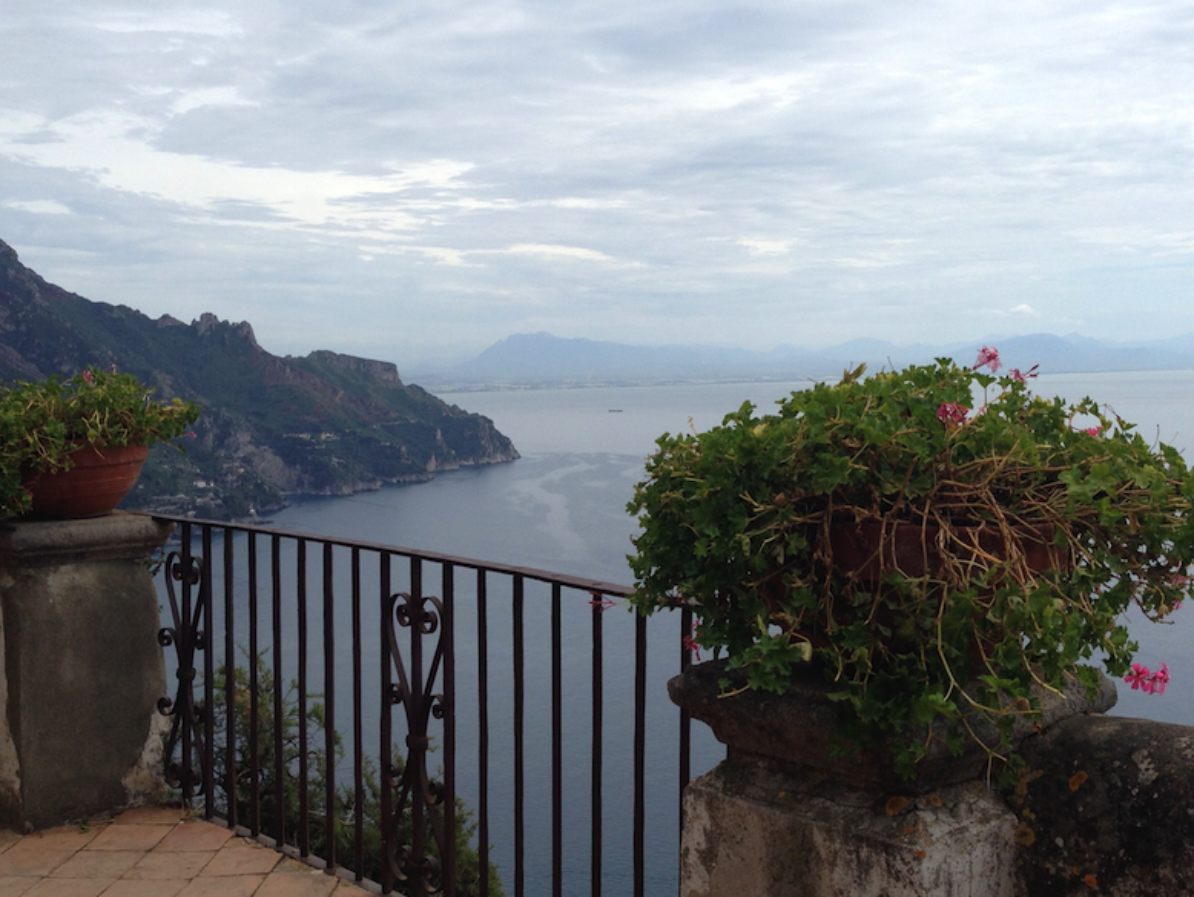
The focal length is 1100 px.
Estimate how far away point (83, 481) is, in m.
3.430
